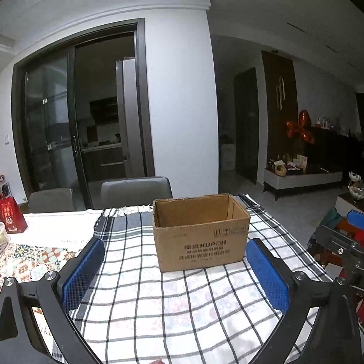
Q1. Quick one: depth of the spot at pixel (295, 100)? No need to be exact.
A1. Roughly 217 cm from the viewpoint.

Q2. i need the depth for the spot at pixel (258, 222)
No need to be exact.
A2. Depth: 61 cm.

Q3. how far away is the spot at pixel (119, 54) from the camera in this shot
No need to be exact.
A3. The depth is 234 cm.

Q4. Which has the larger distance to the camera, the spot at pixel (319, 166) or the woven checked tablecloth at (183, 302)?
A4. The spot at pixel (319, 166) is the farther one.

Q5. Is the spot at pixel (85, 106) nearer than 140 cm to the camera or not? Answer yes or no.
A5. no

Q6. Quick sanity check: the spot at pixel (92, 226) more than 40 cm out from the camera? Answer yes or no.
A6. yes

